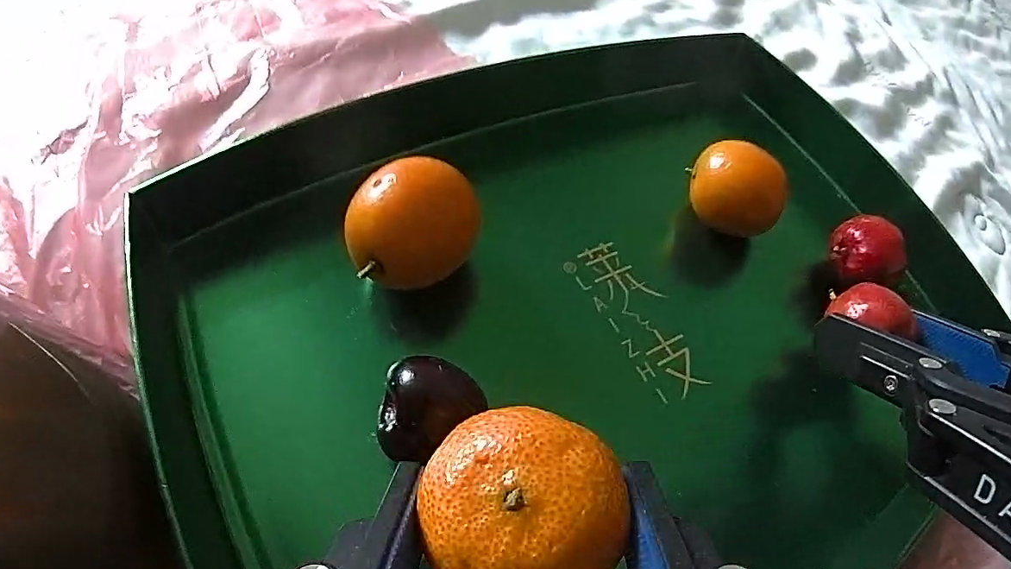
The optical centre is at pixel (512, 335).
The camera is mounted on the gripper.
In millimetres, what is the displacement from the camera's optical center to the dimpled orange mandarin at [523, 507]? Use the axes x right, y forward, z up.
1, 91, -30
Give the tangerine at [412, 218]'s coordinates in the camera frame, in millimetres, with axes x right, y forward, z up.
-29, 142, 34
